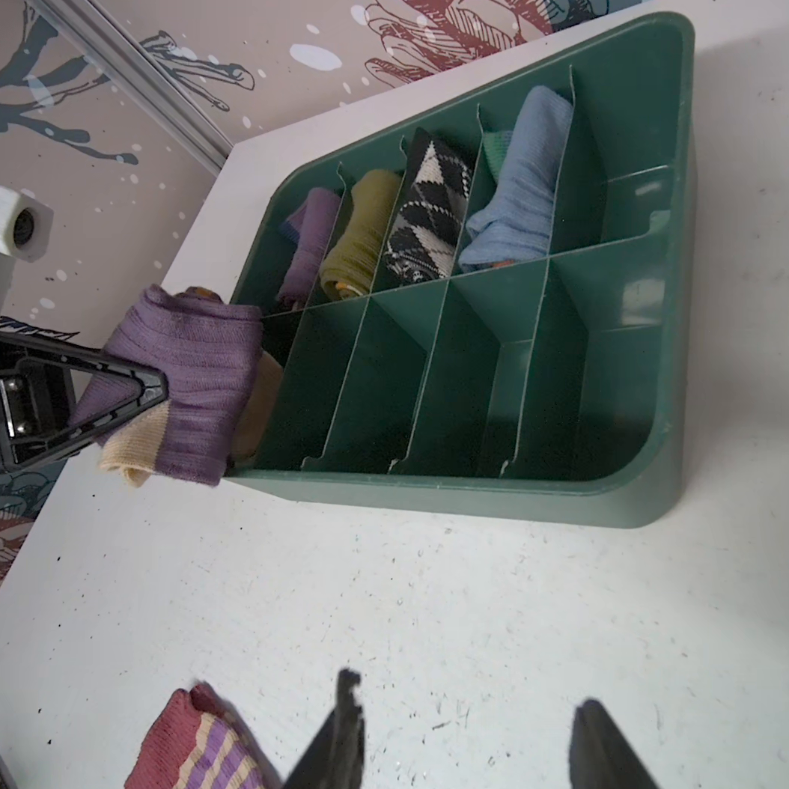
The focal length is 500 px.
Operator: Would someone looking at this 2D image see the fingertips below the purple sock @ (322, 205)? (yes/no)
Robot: Yes
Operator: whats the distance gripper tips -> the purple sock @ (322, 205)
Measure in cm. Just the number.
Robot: 35.5
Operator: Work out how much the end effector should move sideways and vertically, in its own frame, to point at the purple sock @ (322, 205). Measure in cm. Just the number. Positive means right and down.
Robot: -10.0, -6.3
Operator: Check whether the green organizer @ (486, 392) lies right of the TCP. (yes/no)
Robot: Yes
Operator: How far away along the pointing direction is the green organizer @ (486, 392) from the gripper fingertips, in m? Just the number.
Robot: 0.229
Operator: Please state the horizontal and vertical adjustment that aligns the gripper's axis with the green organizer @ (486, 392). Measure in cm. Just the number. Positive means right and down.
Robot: 1.6, 3.1
